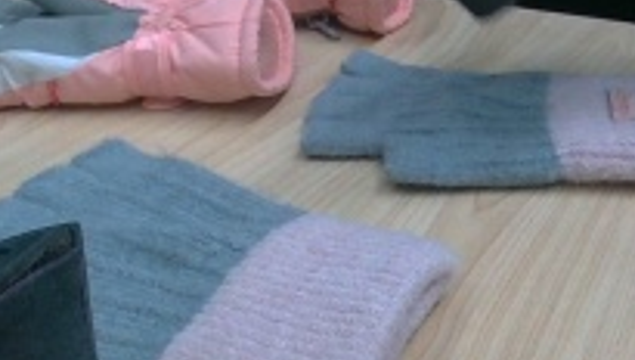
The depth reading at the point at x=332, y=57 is 0.378 m.
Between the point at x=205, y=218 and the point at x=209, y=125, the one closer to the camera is the point at x=205, y=218.
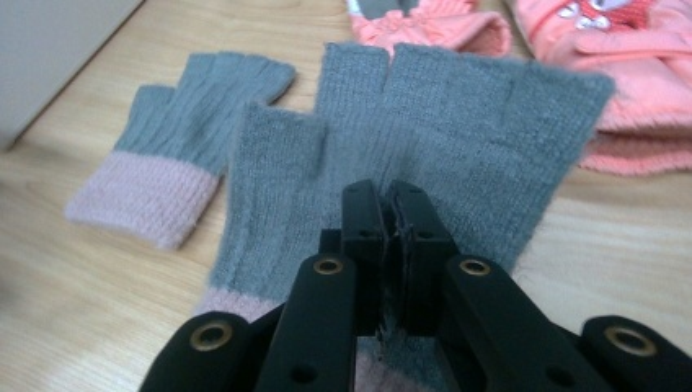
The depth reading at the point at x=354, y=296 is 0.063 m.
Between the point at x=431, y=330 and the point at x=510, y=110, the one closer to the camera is the point at x=431, y=330.
